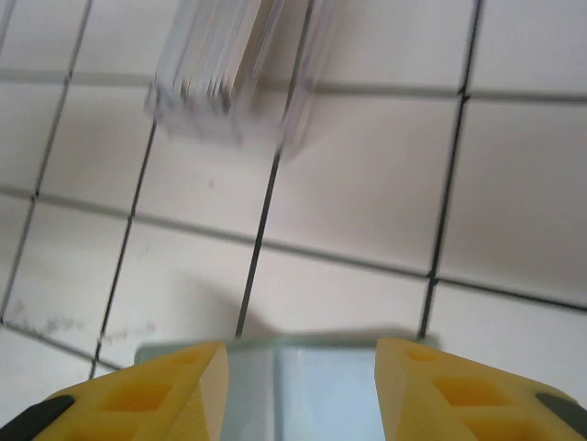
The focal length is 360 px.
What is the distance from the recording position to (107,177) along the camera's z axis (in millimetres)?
265

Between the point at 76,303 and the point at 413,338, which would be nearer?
the point at 413,338

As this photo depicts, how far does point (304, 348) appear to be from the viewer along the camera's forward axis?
0.199 m

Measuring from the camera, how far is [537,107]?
0.598 feet

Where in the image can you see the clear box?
(229, 73)

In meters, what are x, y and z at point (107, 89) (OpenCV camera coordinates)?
(-0.144, -0.105, 0.279)

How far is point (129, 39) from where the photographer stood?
280mm

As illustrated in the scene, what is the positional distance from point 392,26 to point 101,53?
22.6 centimetres

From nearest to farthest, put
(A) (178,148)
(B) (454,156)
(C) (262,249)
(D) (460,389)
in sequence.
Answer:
1. (D) (460,389)
2. (B) (454,156)
3. (C) (262,249)
4. (A) (178,148)

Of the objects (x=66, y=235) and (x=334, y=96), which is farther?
(x=66, y=235)

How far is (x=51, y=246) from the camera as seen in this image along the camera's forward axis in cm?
27.3

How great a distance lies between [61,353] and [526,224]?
0.303 meters

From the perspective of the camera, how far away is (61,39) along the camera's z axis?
30.5 centimetres

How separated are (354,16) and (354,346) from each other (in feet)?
0.640

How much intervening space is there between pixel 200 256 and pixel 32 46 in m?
0.260

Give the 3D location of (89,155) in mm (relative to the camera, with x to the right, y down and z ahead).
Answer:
(-156, -52, 274)

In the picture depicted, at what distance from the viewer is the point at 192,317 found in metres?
0.226

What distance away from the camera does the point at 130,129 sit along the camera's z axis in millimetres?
266
